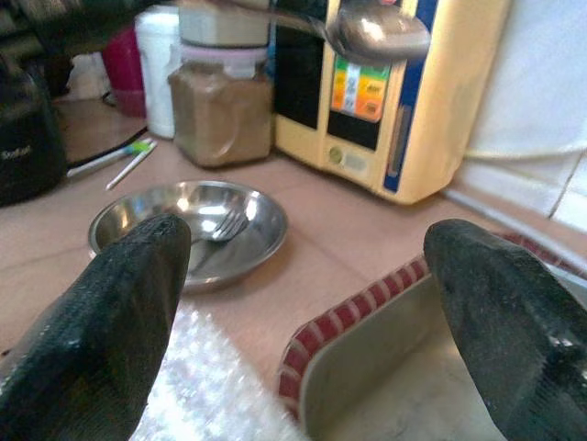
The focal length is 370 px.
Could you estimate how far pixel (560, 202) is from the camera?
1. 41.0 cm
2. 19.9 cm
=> 1.
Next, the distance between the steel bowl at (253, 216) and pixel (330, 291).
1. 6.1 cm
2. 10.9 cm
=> 2.
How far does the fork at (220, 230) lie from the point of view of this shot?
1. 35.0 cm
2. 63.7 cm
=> 1.
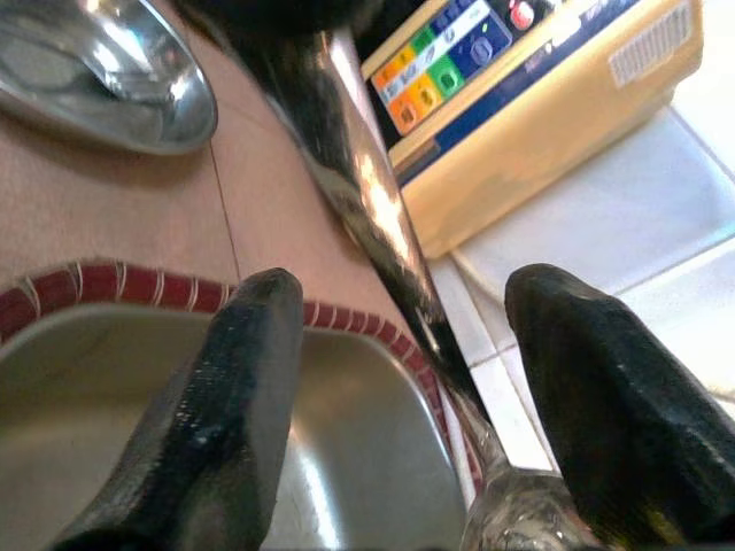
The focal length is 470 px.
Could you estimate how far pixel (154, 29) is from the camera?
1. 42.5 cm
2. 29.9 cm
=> 2.
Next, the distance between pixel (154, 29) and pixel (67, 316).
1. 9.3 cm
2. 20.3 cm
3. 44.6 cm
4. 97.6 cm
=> 2.
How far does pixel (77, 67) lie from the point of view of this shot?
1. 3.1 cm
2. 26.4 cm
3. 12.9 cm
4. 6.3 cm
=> 2.
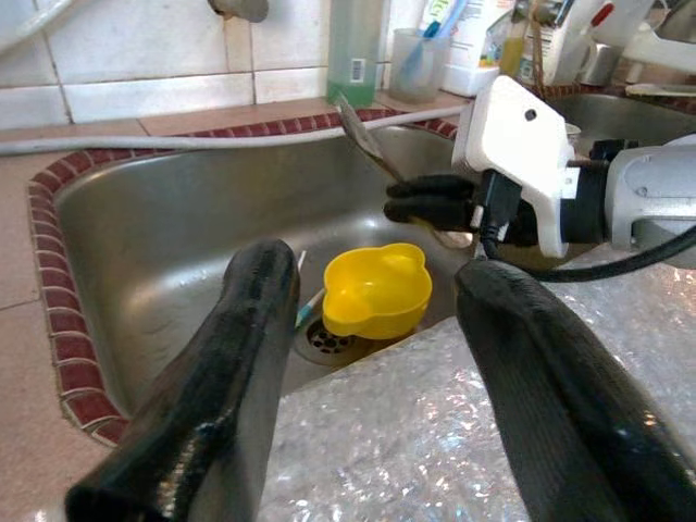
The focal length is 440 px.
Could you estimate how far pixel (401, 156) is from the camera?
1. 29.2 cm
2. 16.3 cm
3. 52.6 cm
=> 3.
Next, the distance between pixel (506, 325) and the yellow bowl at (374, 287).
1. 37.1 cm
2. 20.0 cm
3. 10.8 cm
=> 1.
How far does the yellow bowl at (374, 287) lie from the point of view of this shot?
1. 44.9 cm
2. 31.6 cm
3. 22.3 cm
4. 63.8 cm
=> 1.
